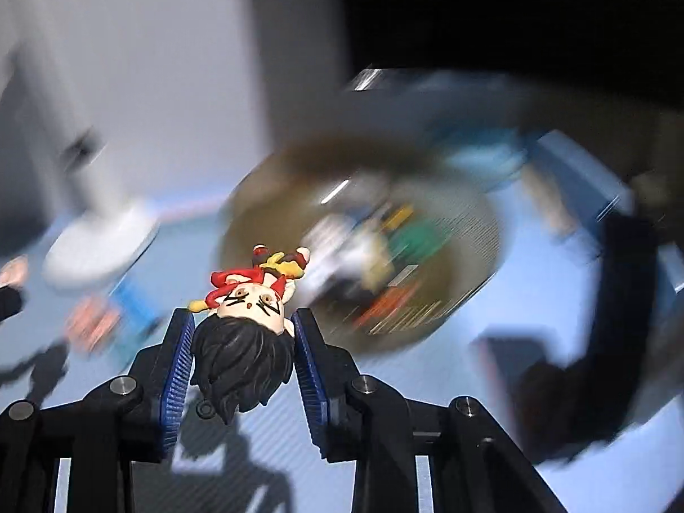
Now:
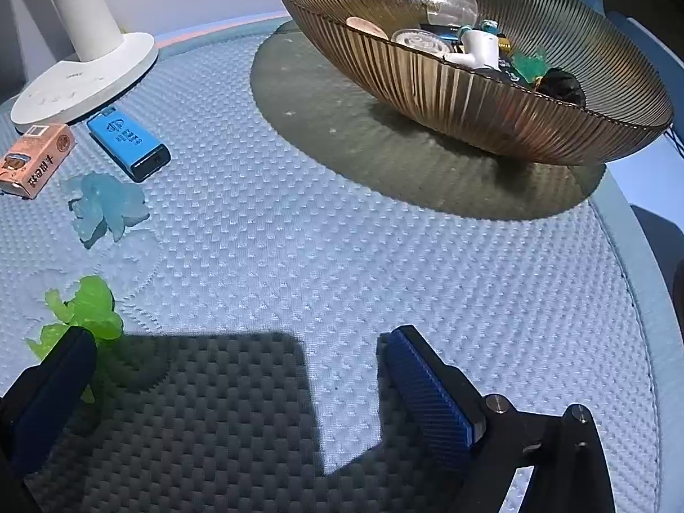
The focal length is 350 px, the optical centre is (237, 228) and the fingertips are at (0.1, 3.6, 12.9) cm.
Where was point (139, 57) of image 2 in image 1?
[143, 236]
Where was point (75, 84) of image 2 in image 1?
[97, 253]
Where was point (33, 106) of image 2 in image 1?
[65, 264]
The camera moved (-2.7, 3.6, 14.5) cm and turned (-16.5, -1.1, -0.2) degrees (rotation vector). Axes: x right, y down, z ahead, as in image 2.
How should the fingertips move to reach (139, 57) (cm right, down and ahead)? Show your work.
In image 1: (143, 236)
Lens distortion: too large to triangulate
Depth ≈ 25.8 cm
Right of the camera ≈ -8.2 cm
Down from the camera ≈ -14.3 cm
Offset = (right, down, depth) − fingertips = (-8.2, -14.3, 25.8) − (0.1, 3.6, 12.9) = (-8.3, -17.9, 12.9) cm
Would the fingertips close on that exact spot? no
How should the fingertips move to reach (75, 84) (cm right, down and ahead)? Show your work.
In image 1: (97, 253)
Lens distortion: too large to triangulate
Depth ≈ 26.0 cm
Right of the camera ≈ -14.0 cm
Down from the camera ≈ -12.4 cm
Offset = (right, down, depth) − fingertips = (-14.0, -12.4, 26.0) − (0.1, 3.6, 12.9) = (-14.1, -16.0, 13.1) cm
Would the fingertips close on that exact spot? no
